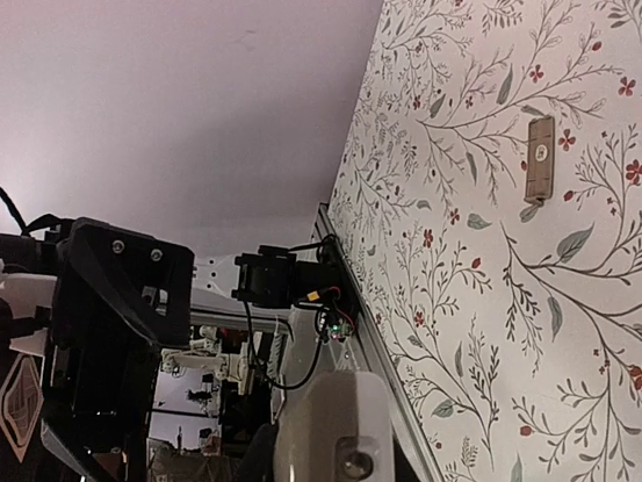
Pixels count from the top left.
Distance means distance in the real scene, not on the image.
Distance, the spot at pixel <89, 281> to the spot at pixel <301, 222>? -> 63.8 cm.
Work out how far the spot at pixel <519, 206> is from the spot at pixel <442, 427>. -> 18.8 cm.
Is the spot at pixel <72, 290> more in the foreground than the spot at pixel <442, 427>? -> Yes.
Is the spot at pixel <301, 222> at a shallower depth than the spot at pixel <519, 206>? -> No.
